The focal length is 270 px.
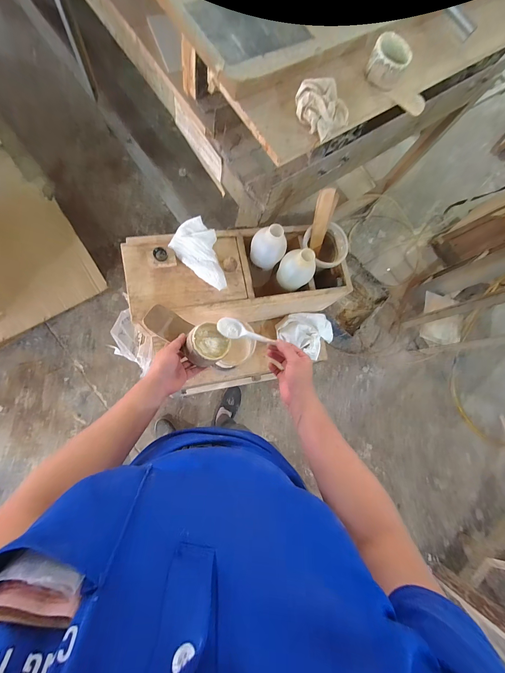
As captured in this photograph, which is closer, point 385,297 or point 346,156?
point 346,156

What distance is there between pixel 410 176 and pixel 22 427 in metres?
2.351

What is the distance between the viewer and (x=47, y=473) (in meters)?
0.305

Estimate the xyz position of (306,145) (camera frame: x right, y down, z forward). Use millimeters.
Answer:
(107, -375, 522)

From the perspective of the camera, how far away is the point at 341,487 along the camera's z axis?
364 millimetres

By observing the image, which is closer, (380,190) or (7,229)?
(7,229)

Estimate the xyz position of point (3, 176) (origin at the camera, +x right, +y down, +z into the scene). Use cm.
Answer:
(-105.8, -68.1, 113.5)

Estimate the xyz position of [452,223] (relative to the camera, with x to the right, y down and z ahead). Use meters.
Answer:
(1.240, -0.700, 1.640)

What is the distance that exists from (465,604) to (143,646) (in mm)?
1770

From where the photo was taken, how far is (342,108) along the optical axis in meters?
0.529

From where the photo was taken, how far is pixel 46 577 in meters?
0.146

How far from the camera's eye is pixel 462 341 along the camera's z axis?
143.0 cm

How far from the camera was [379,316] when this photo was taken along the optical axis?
1533 millimetres

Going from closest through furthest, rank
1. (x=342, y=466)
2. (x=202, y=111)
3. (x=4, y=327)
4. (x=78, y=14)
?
1. (x=342, y=466)
2. (x=202, y=111)
3. (x=4, y=327)
4. (x=78, y=14)

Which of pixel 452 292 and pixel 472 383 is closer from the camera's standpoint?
pixel 452 292

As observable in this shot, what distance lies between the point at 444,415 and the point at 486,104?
7.120 ft

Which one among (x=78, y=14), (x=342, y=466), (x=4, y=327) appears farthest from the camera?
(x=78, y=14)

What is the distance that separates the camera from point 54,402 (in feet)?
3.817

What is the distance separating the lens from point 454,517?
1.454m

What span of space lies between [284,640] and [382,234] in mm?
1816

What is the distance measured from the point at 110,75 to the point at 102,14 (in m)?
0.963

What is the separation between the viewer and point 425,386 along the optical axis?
152.3 cm

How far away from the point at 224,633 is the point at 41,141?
2009 mm
